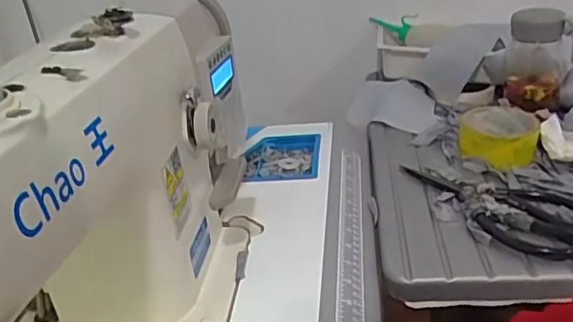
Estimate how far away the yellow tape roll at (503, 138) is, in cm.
69.9
